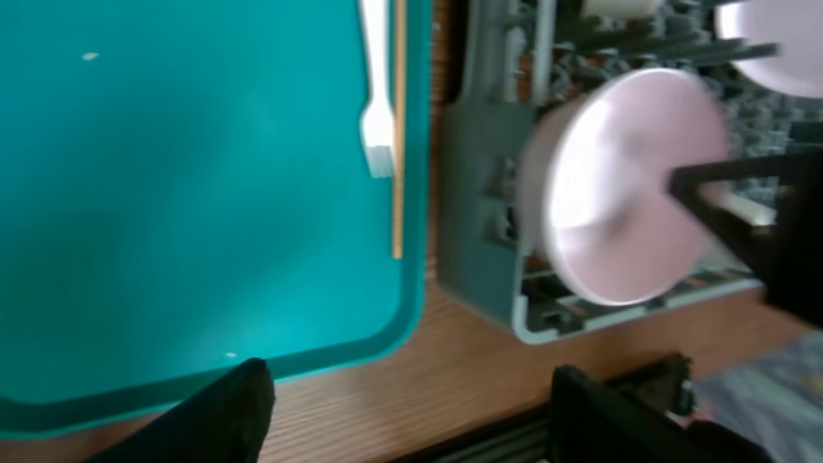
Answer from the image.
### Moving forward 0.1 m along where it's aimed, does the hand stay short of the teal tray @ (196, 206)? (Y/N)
Y

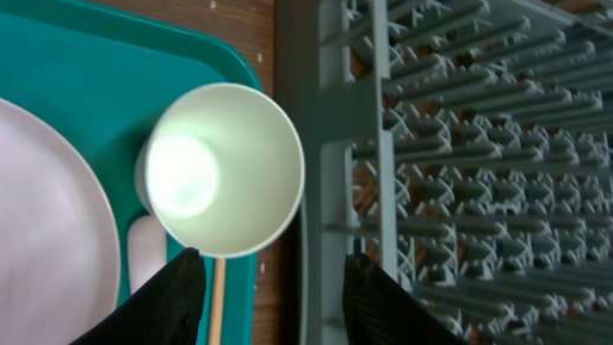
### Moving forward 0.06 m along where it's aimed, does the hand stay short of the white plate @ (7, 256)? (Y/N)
Y

